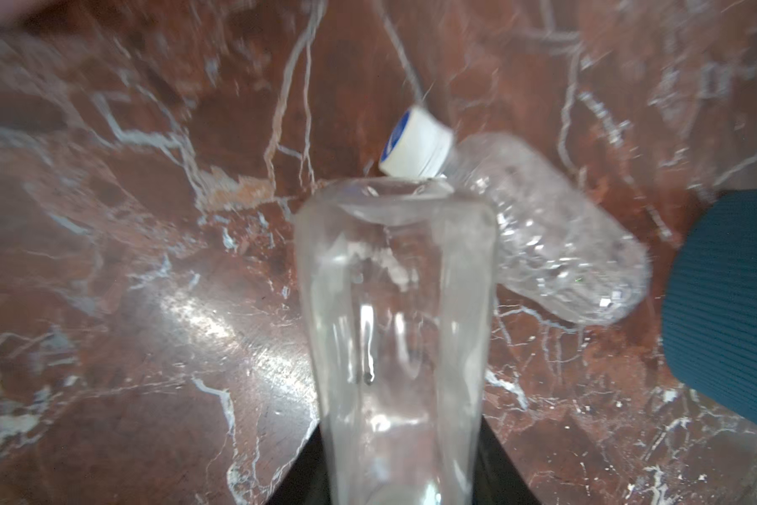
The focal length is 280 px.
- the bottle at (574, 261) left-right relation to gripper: right
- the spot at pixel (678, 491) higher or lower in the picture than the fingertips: lower
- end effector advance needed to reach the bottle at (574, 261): 6.1 centimetres
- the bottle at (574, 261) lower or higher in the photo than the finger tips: higher
